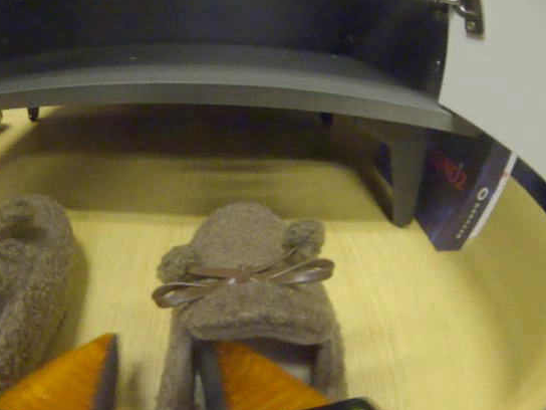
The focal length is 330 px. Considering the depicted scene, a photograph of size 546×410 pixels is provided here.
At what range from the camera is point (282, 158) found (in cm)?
34.7

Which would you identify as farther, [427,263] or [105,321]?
[427,263]

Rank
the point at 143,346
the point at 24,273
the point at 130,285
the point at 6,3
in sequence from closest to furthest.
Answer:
the point at 24,273
the point at 143,346
the point at 130,285
the point at 6,3

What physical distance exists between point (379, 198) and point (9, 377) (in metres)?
0.323

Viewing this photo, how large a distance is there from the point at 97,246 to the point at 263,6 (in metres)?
0.403

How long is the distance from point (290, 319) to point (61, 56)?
14.00 inches

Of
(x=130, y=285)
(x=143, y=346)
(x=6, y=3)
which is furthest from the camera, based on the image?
(x=6, y=3)

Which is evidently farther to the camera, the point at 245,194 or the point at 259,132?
the point at 259,132

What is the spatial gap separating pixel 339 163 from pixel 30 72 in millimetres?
326

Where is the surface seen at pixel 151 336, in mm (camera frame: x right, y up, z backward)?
(-62, -84, -155)

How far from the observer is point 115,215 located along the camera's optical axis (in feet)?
0.758

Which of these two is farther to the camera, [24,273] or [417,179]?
[417,179]

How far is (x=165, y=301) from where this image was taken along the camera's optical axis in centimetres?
11.5

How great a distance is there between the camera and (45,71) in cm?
19.2

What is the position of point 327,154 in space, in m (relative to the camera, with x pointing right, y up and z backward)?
(0.067, 0.065, -0.372)

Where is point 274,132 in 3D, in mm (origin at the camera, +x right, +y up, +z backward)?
(6, 104, -405)

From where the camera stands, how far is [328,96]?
0.602 ft

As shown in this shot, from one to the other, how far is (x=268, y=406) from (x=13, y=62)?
0.424 metres

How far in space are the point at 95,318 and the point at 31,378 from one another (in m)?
0.082

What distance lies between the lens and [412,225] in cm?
28.3

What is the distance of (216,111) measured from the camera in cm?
44.5

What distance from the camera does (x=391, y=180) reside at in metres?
0.266

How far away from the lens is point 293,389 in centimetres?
9.6
